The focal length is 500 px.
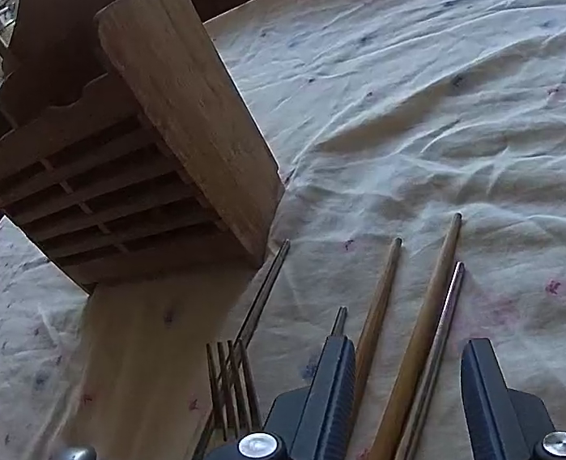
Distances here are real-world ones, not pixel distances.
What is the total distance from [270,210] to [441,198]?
0.298ft

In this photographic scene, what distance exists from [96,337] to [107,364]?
0.026 m

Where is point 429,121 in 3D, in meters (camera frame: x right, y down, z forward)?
(0.077, -0.059, 0.254)

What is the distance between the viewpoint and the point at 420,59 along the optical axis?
0.302 m

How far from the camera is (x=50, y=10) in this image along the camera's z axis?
0.229m

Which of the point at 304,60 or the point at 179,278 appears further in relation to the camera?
the point at 304,60

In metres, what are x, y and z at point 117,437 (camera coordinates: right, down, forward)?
(-0.082, 0.095, 0.213)

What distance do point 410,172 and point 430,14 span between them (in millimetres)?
182

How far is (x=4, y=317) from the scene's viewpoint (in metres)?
0.353

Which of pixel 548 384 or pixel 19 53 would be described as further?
pixel 19 53

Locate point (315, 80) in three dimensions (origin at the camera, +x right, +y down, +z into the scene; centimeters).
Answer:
(2.1, -10.7, 34.9)

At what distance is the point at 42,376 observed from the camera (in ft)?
0.902

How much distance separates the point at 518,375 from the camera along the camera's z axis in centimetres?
14.3

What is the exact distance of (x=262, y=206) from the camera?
25.5cm

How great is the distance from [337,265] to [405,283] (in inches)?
1.38

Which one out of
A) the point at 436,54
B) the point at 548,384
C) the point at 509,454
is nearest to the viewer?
the point at 509,454

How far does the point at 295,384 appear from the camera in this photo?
0.186 m

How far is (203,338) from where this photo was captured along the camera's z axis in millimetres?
229

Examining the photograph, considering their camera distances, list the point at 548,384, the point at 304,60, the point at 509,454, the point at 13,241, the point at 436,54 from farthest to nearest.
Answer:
1. the point at 13,241
2. the point at 304,60
3. the point at 436,54
4. the point at 548,384
5. the point at 509,454

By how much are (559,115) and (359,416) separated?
0.167 metres

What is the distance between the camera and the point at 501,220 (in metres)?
0.187

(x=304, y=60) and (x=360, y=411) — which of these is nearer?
(x=360, y=411)

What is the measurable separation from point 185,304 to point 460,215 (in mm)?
141
